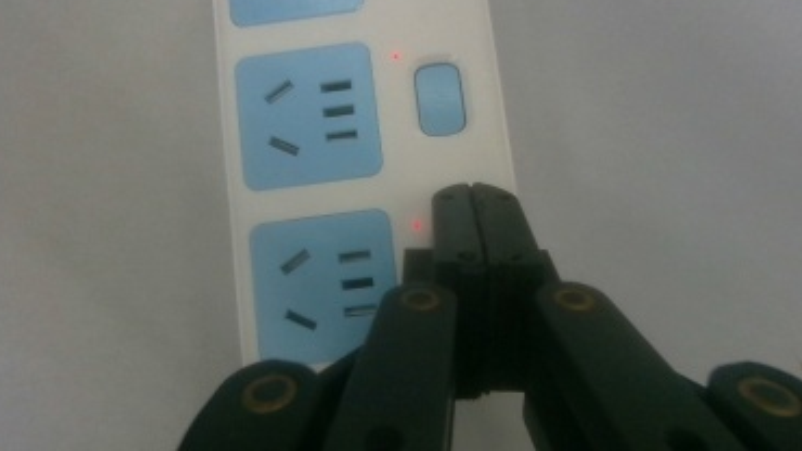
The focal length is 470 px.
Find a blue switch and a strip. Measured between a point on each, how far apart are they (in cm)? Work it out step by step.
Blue switch: pixel (438, 98), depth ≈ 11.6 cm
Strip: pixel (304, 116), depth ≈ 11.6 cm
Difference in the image plane ≈ 3.3 cm
Depth difference = 11.6 - 11.6 = 0.0 cm
Total distance = sqrt(difference in the image plane^2 + depth difference^2) = sqrt(3.3^2 + 0.0^2) = 3.3 cm
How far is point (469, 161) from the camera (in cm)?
11.4
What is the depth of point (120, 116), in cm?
14.7
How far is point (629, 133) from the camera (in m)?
0.144
